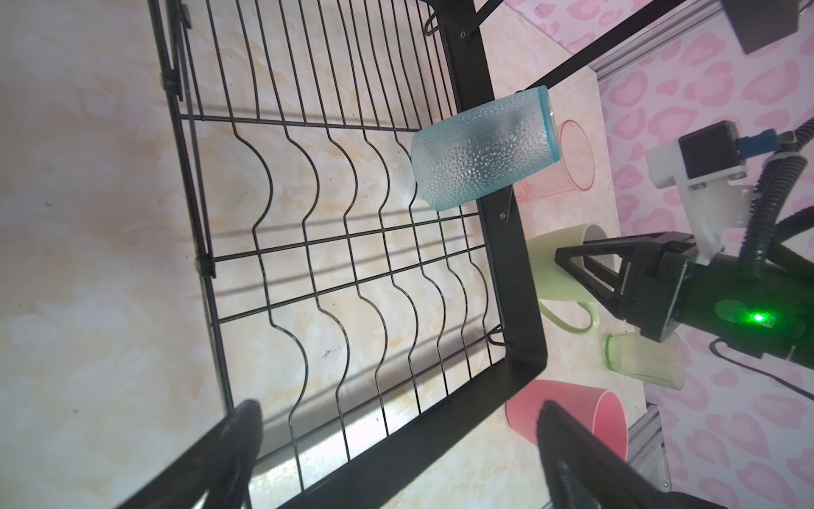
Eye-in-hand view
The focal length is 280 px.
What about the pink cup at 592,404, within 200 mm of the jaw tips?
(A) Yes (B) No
B
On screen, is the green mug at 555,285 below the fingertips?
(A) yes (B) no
B
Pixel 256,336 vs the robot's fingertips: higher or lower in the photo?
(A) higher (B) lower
A
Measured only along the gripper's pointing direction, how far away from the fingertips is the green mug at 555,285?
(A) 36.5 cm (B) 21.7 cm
B
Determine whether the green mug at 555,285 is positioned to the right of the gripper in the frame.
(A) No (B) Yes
B
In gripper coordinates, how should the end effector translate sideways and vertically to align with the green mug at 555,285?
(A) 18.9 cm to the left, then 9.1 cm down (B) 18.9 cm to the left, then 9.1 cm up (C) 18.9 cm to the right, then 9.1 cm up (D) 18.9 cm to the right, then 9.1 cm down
D
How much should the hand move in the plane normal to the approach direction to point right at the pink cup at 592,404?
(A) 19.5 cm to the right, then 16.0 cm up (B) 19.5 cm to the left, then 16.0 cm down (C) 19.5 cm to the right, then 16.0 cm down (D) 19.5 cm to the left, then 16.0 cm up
C
